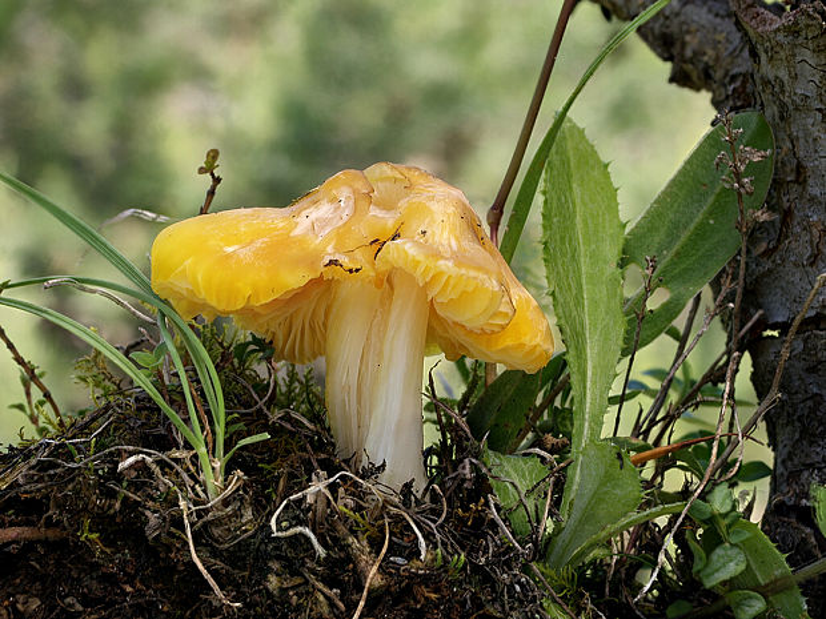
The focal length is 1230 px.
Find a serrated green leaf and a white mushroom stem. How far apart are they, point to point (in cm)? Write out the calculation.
Serrated green leaf: at (582, 284), depth ≈ 20.1 cm
White mushroom stem: at (379, 374), depth ≈ 19.5 cm
Difference in the image plane ≈ 3.6 cm
Depth difference = 20.1 - 19.5 = 0.6 cm
Straight-line distance = √(difference in the image plane² + depth difference²) = √(3.6² + 0.6²) = 3.6 cm
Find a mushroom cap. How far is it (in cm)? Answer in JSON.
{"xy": [344, 248], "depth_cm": 18.1}
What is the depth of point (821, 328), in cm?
20.4
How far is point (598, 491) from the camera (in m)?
0.183
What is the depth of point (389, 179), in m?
0.193
